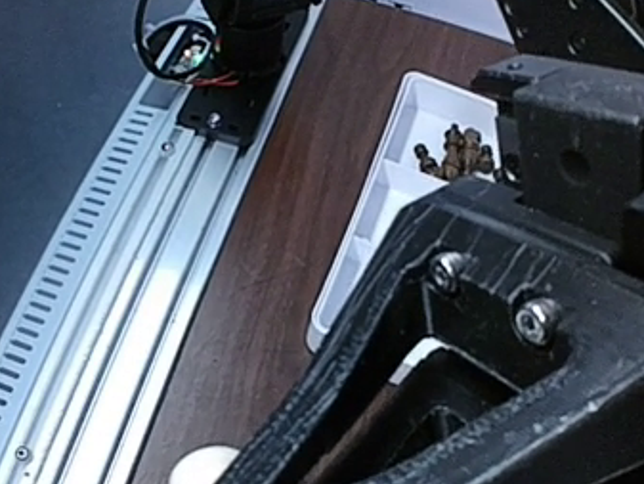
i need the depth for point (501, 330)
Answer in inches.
4.0in
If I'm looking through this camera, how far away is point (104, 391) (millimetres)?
421mm
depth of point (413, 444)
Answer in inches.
4.9in
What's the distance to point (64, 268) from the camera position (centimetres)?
46.3cm
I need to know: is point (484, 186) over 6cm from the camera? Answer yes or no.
yes
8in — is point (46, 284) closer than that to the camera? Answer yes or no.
no
